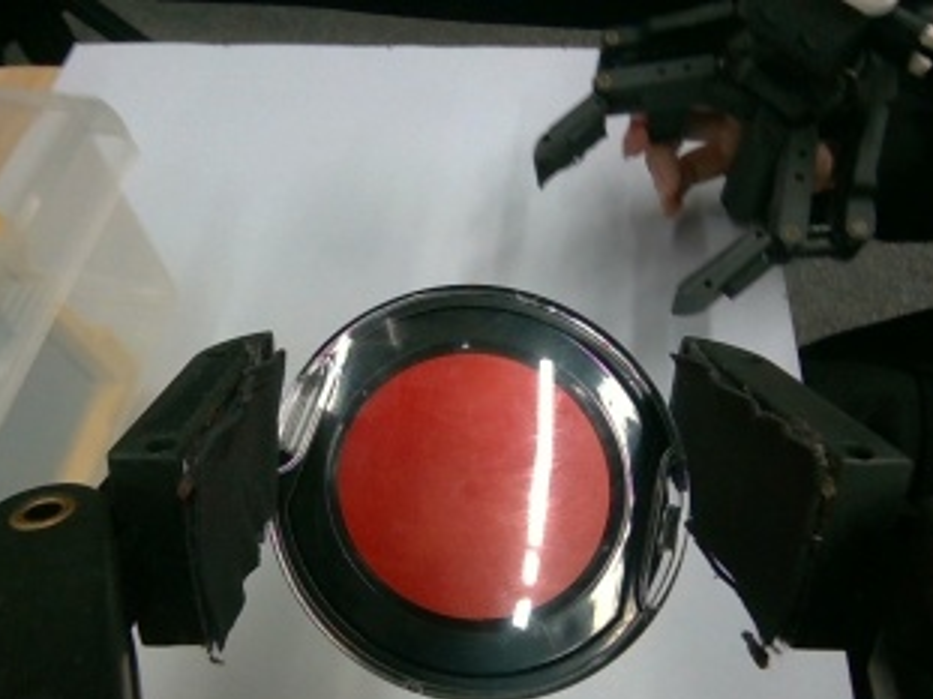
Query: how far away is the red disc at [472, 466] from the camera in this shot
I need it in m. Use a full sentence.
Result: The camera is separated from the red disc at [472, 466] by 0.080 m.
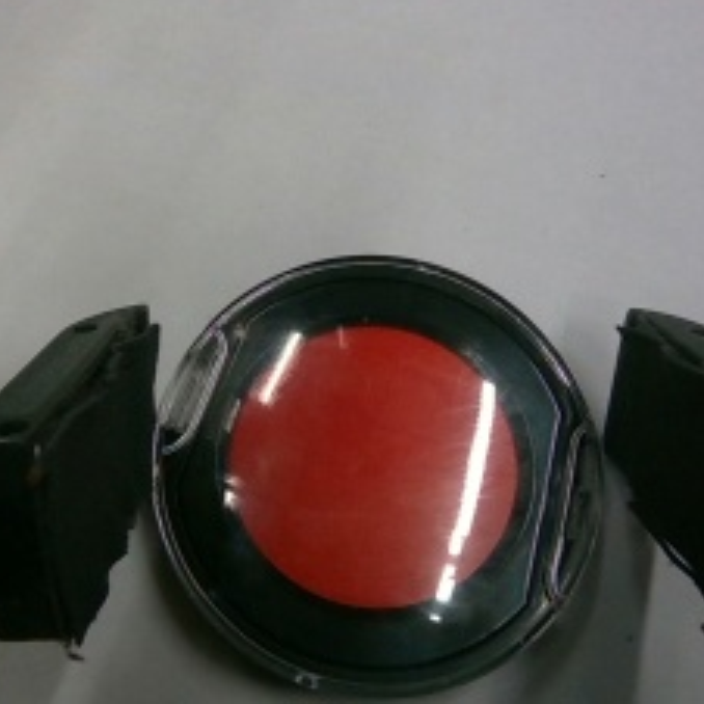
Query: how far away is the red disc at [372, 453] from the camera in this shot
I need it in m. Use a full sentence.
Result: The camera is separated from the red disc at [372, 453] by 0.083 m.
